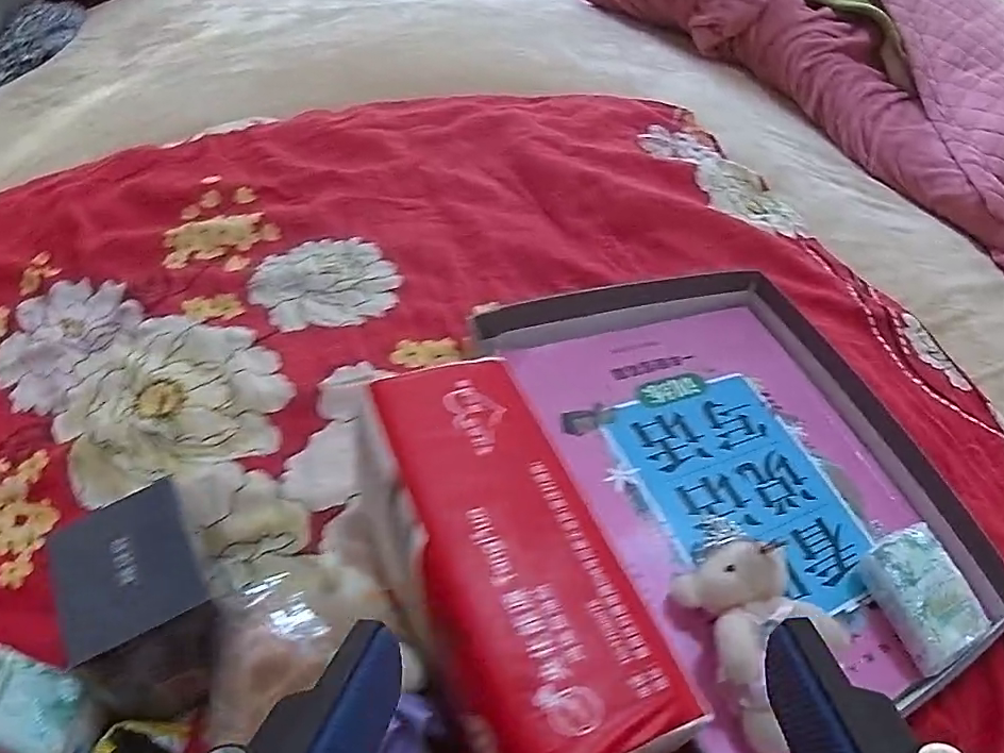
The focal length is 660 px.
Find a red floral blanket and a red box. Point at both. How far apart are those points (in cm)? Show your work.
Red floral blanket: at (191, 269), depth ≈ 41.3 cm
Red box: at (553, 588), depth ≈ 22.1 cm
Difference across the image ≈ 34.2 cm
Depth difference = 41.3 - 22.1 = 19.2 cm
Distance = sqrt(difference across the image^2 + depth difference^2) = sqrt(34.2^2 + 19.2^2) = 39.2 cm
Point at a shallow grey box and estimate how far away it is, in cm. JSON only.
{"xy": [904, 450], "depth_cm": 38.1}
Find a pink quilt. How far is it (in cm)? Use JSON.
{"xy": [968, 88], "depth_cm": 70.9}
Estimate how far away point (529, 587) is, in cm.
22.0
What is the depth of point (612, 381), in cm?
39.9
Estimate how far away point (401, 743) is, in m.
0.207
